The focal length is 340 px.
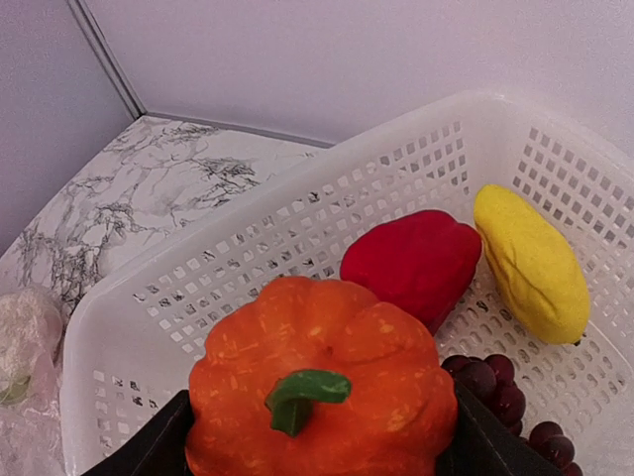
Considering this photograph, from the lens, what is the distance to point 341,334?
81 mm

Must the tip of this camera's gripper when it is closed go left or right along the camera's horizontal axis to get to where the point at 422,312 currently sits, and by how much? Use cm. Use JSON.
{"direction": "right", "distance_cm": 5.8}

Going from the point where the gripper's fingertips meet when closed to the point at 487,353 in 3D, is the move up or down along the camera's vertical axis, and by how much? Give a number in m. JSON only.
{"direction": "down", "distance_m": 0.027}

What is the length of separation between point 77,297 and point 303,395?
1.316ft

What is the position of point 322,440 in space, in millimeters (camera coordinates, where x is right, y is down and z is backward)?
(3, 43, -63)

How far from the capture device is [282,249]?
0.214m

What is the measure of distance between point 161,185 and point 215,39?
211 mm

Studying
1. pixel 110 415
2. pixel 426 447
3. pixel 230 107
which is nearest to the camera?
pixel 426 447

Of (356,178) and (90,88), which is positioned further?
(90,88)

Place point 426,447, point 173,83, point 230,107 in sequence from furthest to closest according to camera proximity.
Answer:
point 173,83
point 230,107
point 426,447

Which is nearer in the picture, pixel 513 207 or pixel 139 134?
pixel 513 207

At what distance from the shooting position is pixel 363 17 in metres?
0.255

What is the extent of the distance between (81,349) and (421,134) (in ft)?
0.818

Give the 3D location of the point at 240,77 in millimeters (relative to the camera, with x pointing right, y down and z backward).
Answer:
(-92, -210, -418)

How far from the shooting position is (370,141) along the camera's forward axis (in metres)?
0.203

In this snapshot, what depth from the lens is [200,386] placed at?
8.0 centimetres

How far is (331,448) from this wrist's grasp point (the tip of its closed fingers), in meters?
0.033

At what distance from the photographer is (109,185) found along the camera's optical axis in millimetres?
490

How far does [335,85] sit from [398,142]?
0.165 meters

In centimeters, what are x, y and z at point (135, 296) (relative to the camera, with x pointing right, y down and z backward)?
(-10.7, 3.7, -19.0)

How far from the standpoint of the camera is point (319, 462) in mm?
60

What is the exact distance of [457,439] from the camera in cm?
7.4

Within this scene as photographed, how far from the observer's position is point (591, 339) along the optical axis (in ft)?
0.568

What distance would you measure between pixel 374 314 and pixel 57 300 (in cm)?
43.5

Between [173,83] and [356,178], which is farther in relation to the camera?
[173,83]

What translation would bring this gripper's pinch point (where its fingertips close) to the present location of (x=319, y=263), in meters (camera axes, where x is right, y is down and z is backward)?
(0.006, -0.033, -0.136)

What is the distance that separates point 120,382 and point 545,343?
0.274 m
